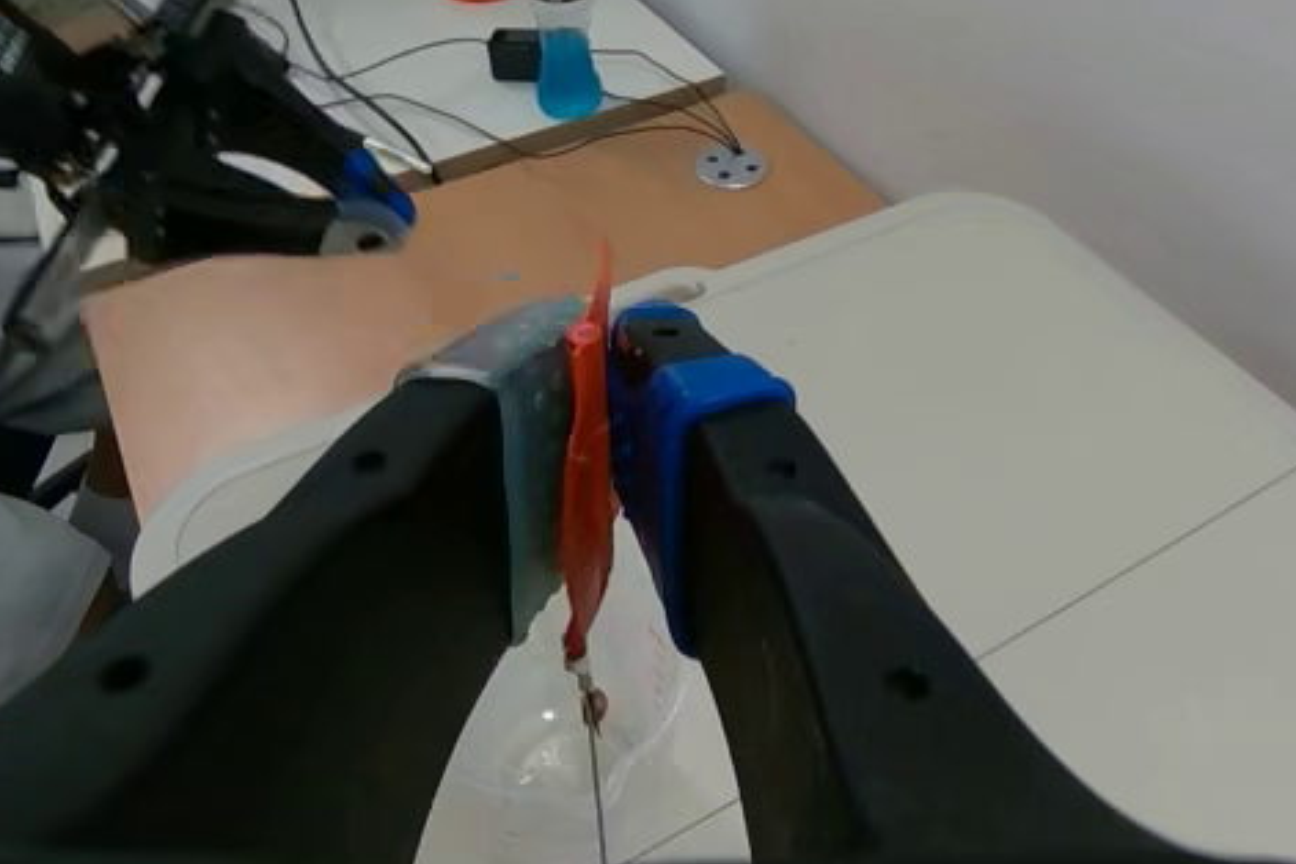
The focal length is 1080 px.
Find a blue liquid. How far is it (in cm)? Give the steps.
Pixel: (570, 92)
Endpoints: (569, 31), (569, 116)
Apparent size = 116 - 31 = 85 px
True size ≈ 9.0 cm
Distance = focal length × true size / apparent size = 1080 × 9.0 / 85 = 114.4 cm
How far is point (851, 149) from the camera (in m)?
1.08
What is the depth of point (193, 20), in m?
0.34
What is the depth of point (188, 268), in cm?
96.5
